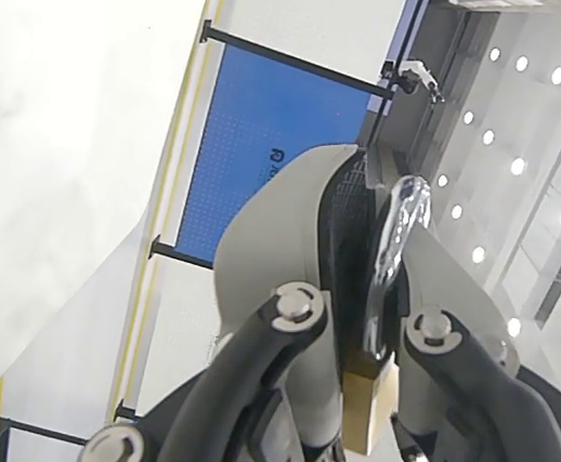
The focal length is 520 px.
<question>What is the distance between the camera and the spot at (504, 75)?</question>
<answer>36.8 ft.</answer>
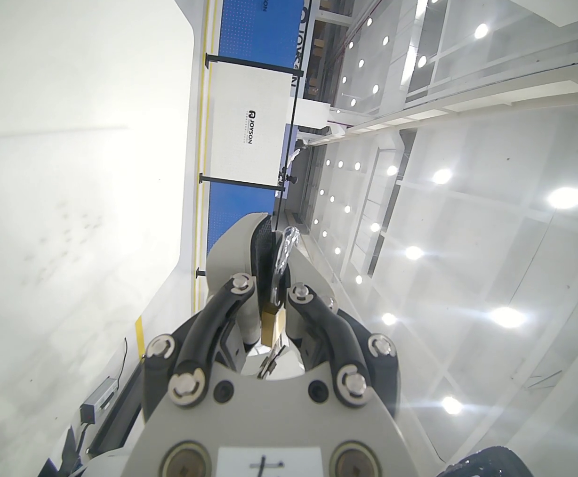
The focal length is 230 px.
<question>What is the distance between the camera and the spot at (402, 179)?</question>
<answer>29.8 ft.</answer>
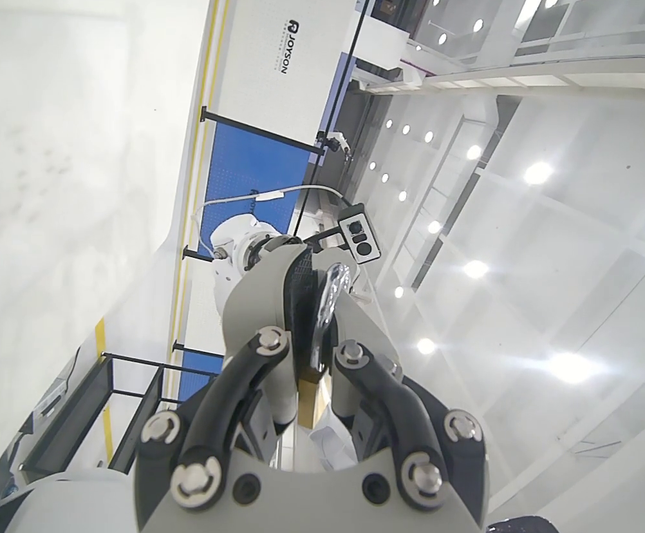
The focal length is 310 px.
<question>What is the distance between the camera and the spot at (615, 51)?</question>
<answer>17.3 ft.</answer>
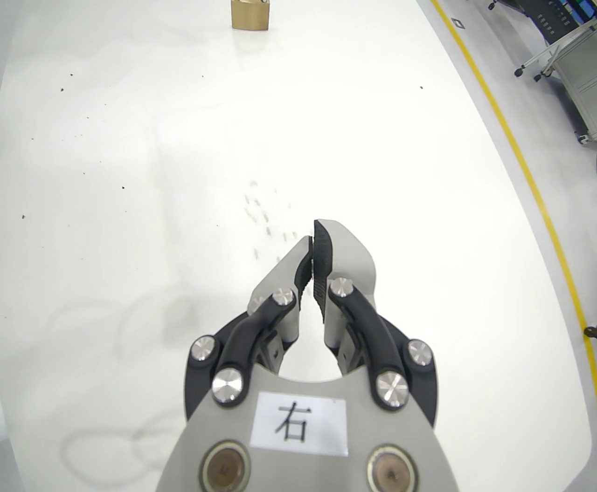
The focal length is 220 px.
<question>What is the distance between the camera and the spot at (315, 379)?</question>
<answer>0.6 ft.</answer>
